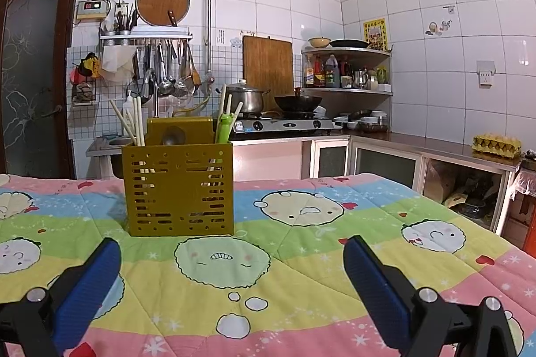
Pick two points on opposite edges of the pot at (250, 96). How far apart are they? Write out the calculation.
Physical span ~ 21.4 cm
Edges: (226, 93), (262, 101)
Apparent span = sqrt((262 - 226)**2 + (101 - 93)**2) = 37 px
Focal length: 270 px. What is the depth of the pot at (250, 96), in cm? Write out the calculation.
Distance = focal length * physical span / apparent span = 270 * 21.4 / 37 = 156.2 cm
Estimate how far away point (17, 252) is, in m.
0.271
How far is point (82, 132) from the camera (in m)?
1.546
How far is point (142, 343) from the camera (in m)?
0.173
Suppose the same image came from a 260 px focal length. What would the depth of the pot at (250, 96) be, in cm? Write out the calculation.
Distance = focal length * physical span / apparent span = 260 * 21.4 / 37 = 150.4 cm
